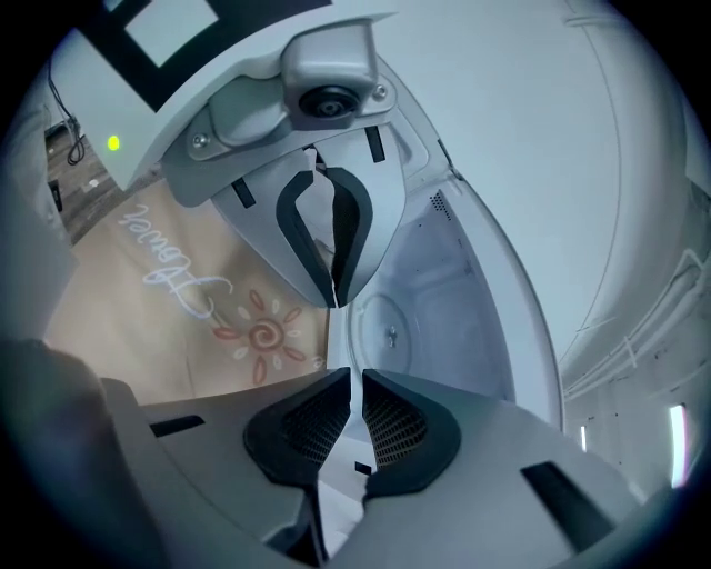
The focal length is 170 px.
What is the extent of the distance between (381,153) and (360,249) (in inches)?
2.33

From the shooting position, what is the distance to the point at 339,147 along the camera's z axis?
0.239ft

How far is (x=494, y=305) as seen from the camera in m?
0.107

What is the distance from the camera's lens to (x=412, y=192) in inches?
7.90

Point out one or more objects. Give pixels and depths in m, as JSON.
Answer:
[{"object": "plate", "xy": [389, 331], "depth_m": 0.307}]

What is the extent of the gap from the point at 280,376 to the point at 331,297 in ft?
0.452

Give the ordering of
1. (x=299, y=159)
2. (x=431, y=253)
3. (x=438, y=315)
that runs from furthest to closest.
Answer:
(x=438, y=315) > (x=431, y=253) > (x=299, y=159)

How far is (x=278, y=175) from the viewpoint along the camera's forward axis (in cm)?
7.4

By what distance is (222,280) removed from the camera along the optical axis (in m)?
0.162

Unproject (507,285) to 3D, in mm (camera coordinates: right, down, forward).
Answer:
(115, -1, 104)

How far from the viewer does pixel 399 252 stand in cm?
33.4

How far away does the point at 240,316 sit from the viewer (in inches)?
6.61

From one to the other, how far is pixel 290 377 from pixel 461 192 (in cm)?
30.4

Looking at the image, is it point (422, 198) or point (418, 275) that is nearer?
point (422, 198)

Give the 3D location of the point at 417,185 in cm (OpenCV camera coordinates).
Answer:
(7.6, -13.0, 19.0)

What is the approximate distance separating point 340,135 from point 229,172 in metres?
0.060

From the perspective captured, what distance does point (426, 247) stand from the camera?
31.6cm

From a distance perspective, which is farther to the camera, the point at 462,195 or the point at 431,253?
the point at 431,253
